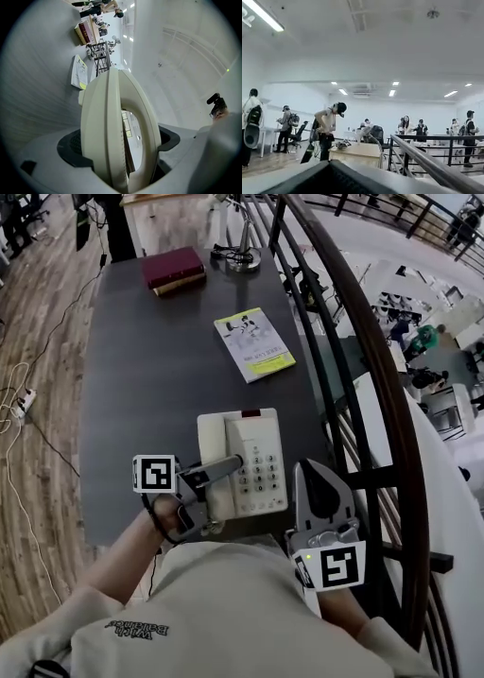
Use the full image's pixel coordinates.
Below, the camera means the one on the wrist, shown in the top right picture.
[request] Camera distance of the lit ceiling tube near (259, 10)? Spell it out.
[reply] one hundred fifty-nine centimetres
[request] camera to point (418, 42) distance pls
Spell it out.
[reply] three hundred centimetres
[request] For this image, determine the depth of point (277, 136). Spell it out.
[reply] three hundred eighty-seven centimetres
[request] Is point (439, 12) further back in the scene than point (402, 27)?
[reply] no
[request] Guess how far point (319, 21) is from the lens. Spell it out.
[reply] two hundred eighty-three centimetres
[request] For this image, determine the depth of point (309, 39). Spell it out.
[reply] three hundred thirty-two centimetres
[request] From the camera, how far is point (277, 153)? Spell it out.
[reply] three hundred thirty-eight centimetres
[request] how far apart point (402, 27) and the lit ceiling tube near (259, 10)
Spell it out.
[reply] three hundred two centimetres
